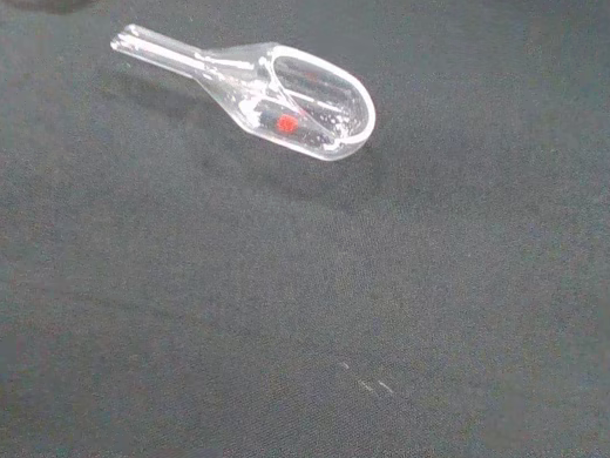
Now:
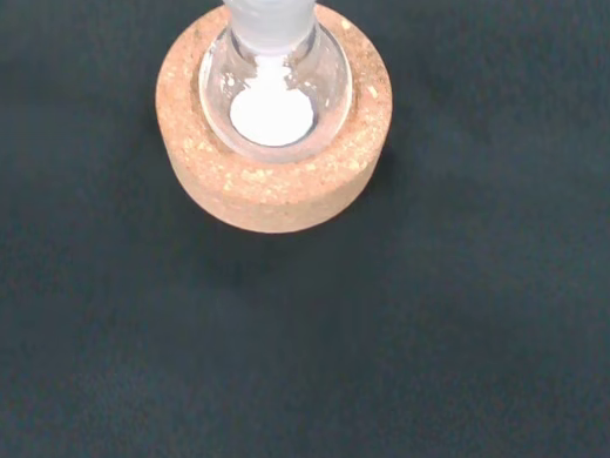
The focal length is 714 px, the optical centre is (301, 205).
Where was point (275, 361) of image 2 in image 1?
out of view
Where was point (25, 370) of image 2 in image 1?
out of view
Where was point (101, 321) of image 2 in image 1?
out of view
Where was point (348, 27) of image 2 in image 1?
out of view
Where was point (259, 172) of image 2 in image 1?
out of view
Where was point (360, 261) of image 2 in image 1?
out of view
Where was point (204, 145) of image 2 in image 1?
out of view
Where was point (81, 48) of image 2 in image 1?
out of view
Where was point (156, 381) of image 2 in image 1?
out of view
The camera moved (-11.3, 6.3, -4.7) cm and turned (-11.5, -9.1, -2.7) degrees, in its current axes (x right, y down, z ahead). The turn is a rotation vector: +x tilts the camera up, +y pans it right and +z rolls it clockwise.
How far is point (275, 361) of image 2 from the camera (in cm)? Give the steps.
In image 1: out of view, so can't triangulate
Depth by eye ≈ 23.6 cm
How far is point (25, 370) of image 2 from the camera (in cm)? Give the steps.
In image 1: out of view, so can't triangulate
Depth by eye ≈ 23.1 cm
